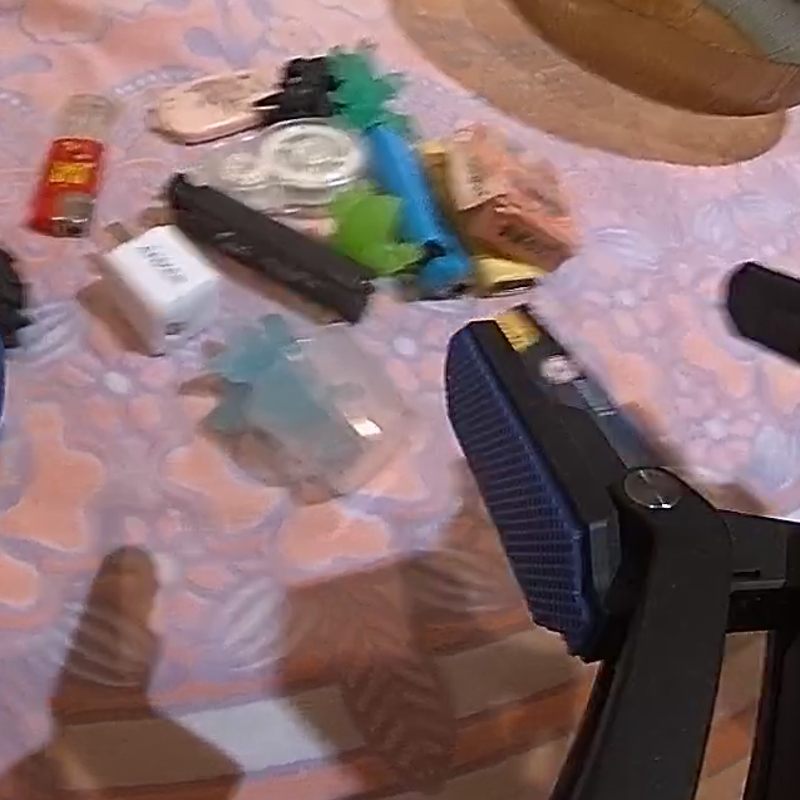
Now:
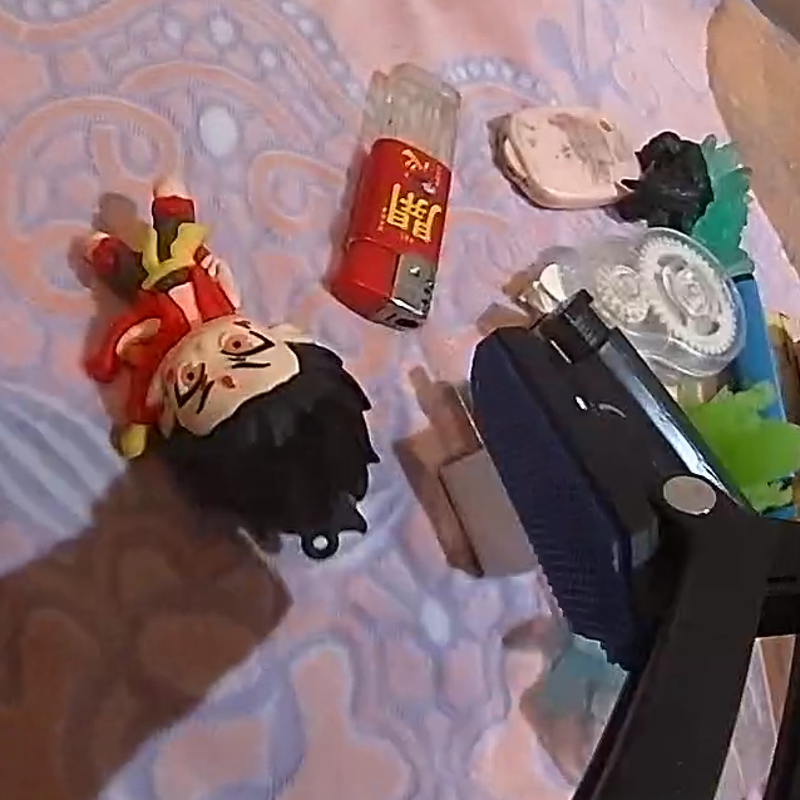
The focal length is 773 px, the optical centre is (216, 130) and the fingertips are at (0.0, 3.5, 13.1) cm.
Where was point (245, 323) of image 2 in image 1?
out of view
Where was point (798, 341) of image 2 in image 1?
[440, 150]
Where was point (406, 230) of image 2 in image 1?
[65, 181]
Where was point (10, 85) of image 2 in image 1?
out of view
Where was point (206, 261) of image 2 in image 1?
out of view
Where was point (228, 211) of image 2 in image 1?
out of view
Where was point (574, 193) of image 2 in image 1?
[212, 125]
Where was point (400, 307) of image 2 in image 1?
[62, 221]
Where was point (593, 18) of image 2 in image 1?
[240, 11]
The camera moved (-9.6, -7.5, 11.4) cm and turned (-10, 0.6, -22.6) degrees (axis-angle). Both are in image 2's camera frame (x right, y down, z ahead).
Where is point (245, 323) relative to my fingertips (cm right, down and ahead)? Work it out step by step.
Match in image 1: out of view, so can't triangulate
Depth ~ 12.5 cm
Right of the camera = (x - centre x) * depth / focal length = (245 - 216) * 12.5 / 773 = 0.5 cm
Down from the camera = (y - centre y) * depth / focal length = (323 - 130) * 12.5 / 773 = 3.1 cm
Offset = (right, down, depth) - fingertips = (0.5, 3.1, 12.5) - (0.0, 3.5, 13.1) = (0.5, -0.4, -0.6) cm
Is that point where the fingertips would close? yes
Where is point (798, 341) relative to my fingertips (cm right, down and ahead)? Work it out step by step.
Match in image 1: (440, 150)
Lens distortion: too large to triangulate
Depth ~ 18.7 cm
Right of the camera ~ 18.5 cm
Down from the camera ~ 6.7 cm
Offset = (right, down, depth) - fingertips = (18.5, 6.7, 18.7) - (0.0, 3.5, 13.1) = (18.5, 3.2, 5.6) cm
Is that point where the fingertips would close? no
